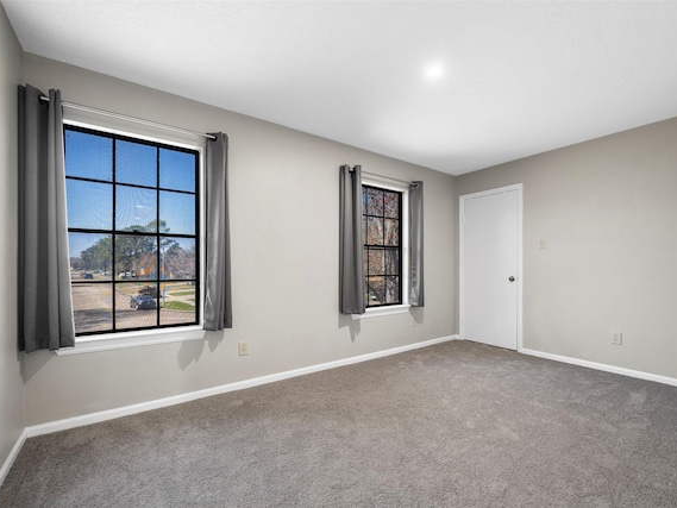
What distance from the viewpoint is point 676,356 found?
308cm

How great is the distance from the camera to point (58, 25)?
2082 mm

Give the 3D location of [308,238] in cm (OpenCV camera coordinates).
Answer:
(-30, -16, 361)

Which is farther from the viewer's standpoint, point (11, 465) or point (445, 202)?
point (445, 202)

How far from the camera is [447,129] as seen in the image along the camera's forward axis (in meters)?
3.46

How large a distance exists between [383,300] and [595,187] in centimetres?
271

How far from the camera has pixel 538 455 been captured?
2.01m

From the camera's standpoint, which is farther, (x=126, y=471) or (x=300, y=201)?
(x=300, y=201)

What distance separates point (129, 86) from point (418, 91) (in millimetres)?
2220

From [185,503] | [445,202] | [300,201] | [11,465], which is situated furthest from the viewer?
[445,202]

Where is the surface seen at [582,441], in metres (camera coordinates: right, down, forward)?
(1.55, 1.19, 2.14)

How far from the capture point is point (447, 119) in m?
3.25

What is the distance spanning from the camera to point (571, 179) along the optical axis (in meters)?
3.86

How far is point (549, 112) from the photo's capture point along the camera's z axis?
9.97ft

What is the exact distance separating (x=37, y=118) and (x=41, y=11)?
0.63m

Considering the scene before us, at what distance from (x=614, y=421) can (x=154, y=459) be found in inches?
121

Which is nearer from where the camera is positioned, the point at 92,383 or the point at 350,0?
the point at 350,0

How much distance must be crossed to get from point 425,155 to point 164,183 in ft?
9.61

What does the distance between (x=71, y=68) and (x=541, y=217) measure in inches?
186

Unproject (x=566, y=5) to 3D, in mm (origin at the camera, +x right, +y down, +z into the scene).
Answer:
(1229, -1336, 1815)

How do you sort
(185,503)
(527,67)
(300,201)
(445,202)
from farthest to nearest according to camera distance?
(445,202), (300,201), (527,67), (185,503)

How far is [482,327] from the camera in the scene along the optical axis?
4.78m

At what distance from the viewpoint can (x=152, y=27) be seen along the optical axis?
2086mm
